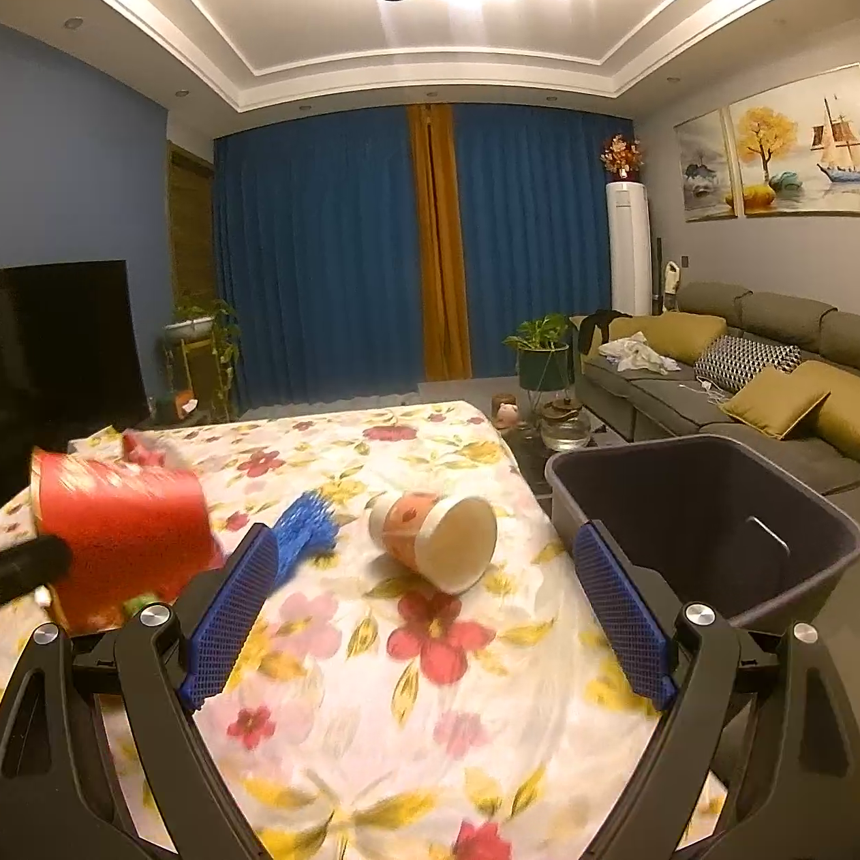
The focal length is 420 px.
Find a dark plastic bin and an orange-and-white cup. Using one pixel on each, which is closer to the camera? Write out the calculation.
Dark plastic bin: at (700, 510), depth ≈ 37.7 cm
Orange-and-white cup: at (443, 538), depth ≈ 27.4 cm
Compare the depths: 27.4 < 37.7
Closer: orange-and-white cup
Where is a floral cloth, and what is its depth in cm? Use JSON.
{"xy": [386, 717], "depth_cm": 19.0}
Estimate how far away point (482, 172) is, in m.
2.949
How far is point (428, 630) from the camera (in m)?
0.256
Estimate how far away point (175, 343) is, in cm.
208.9
